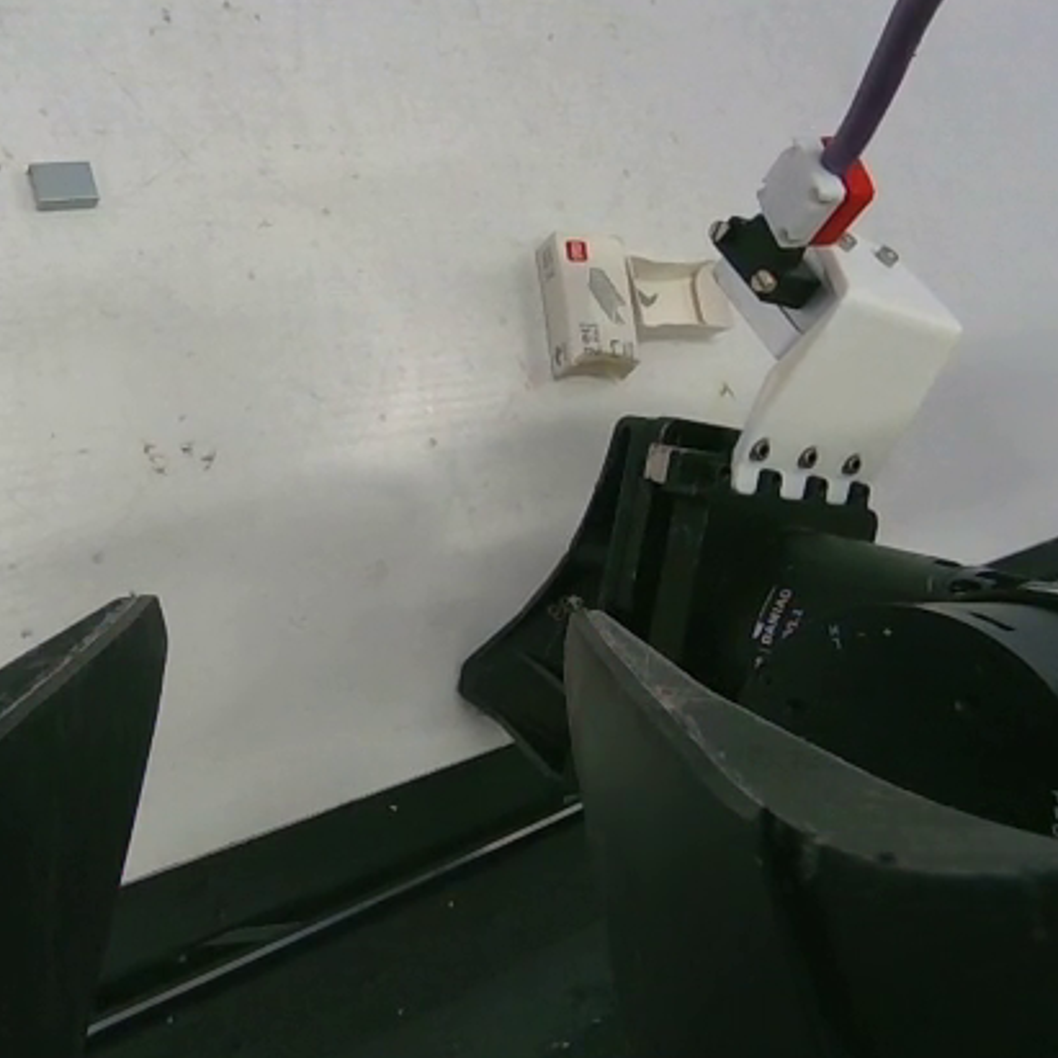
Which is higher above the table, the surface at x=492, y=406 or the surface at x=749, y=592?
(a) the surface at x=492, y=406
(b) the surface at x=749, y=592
b
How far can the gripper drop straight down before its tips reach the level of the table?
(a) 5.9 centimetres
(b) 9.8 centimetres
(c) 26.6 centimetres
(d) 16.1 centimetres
d
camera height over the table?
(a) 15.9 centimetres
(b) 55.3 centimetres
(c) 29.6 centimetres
c
